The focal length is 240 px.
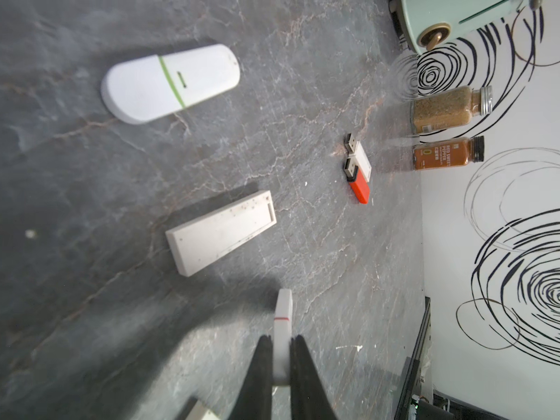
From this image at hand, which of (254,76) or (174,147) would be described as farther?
(254,76)

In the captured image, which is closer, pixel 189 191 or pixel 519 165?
pixel 189 191

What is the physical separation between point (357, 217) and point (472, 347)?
0.624 meters

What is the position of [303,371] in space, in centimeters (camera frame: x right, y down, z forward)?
(0.7, 4.6, 7.2)

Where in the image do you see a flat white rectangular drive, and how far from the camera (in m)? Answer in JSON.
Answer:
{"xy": [223, 231], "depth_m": 0.102}

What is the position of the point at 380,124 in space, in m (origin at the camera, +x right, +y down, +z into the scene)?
(0.129, -0.102, 0.303)

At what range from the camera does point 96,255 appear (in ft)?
0.242

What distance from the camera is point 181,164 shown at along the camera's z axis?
9.6 cm

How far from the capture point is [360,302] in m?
0.248

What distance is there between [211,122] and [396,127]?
34.4cm

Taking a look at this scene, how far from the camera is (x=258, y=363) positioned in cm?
7.6

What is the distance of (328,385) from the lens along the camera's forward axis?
0.631 ft

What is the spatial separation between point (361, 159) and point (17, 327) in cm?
23.7

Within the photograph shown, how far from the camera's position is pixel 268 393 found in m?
0.065

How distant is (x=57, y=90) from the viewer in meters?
0.067

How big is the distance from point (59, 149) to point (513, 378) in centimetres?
87.6

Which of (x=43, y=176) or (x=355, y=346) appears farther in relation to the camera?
(x=355, y=346)

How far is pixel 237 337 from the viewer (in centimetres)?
11.8
